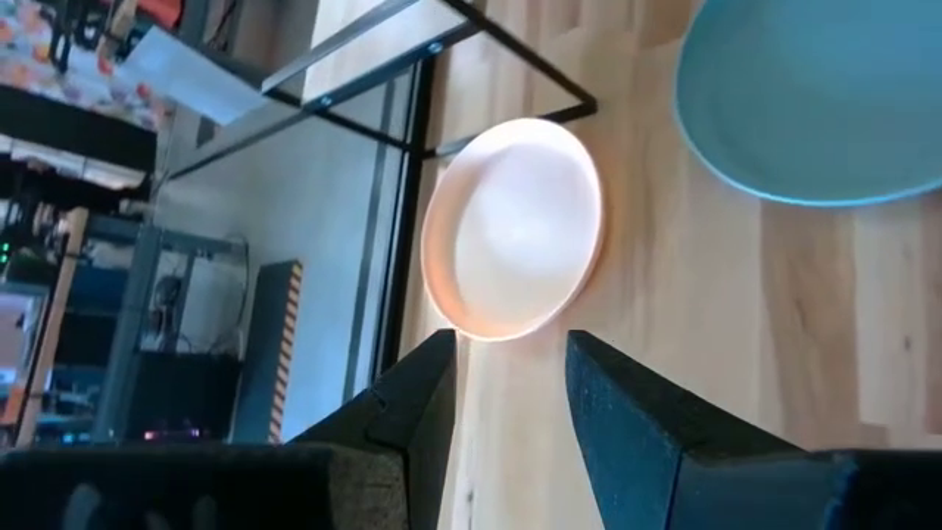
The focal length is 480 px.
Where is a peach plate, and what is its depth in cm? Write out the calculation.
Position in the image: (514, 228)
Opposite edges: (512, 121), (512, 339)
Apparent size = 339 - 121 = 218 px
Actual size ≈ 18.5 cm
Distance from the camera = focal length × actual size / apparent size = 480 × 18.5 / 218 = 40.7 cm
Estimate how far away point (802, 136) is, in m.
0.27
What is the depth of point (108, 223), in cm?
257.3
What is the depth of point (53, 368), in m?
2.44
